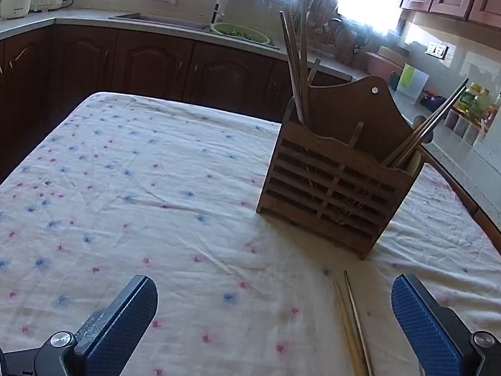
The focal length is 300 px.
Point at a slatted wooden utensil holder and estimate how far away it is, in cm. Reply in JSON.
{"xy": [328, 187], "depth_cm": 30.9}
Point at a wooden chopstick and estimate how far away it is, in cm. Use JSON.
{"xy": [352, 338], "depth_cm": 23.8}
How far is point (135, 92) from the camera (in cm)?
122.0
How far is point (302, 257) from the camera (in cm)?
30.8
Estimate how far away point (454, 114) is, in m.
1.036
